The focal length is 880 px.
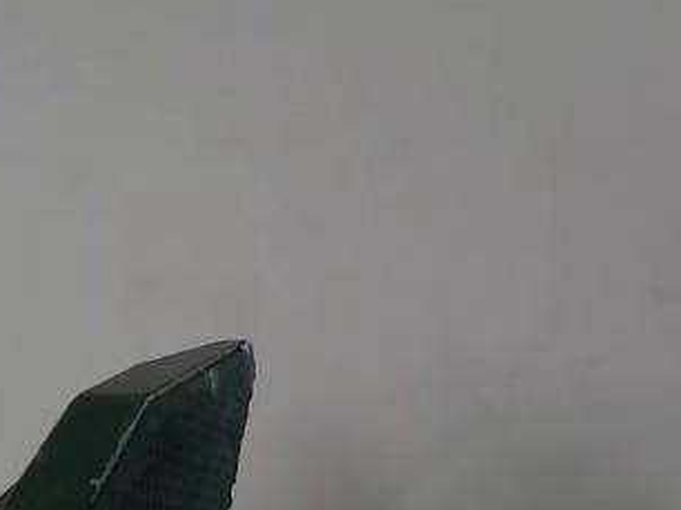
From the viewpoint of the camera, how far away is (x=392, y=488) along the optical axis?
0.484 feet

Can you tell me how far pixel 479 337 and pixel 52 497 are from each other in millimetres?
119

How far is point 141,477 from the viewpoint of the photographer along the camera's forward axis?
0.073m

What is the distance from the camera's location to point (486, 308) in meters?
0.183

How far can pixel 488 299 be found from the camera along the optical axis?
0.185 metres

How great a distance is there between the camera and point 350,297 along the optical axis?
0.188m

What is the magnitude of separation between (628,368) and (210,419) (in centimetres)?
10.2

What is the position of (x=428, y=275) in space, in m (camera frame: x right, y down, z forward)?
(0.019, 0.004, 0.193)

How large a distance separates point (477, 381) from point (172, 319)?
2.52 inches

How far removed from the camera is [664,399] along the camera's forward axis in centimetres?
15.9

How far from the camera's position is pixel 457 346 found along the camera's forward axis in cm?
17.4

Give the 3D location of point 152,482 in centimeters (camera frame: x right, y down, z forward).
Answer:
(-1.6, 1.9, 7.5)

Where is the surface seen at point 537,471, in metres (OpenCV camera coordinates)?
(0.034, 0.038, 0.149)

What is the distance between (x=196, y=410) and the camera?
0.088 metres

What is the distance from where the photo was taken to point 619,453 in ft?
0.494
